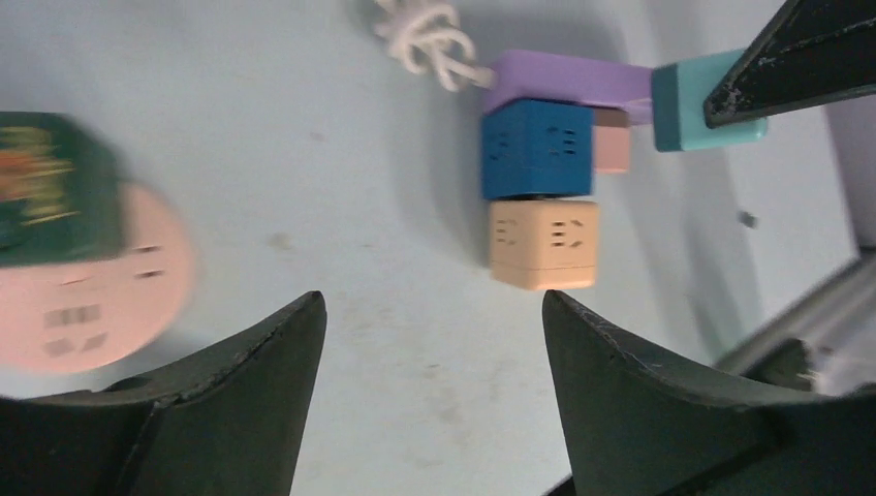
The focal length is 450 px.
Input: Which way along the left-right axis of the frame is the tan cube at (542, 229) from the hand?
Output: Right
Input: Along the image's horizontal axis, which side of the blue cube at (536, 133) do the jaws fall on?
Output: Left
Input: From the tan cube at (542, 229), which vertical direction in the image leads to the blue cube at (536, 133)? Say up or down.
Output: Up
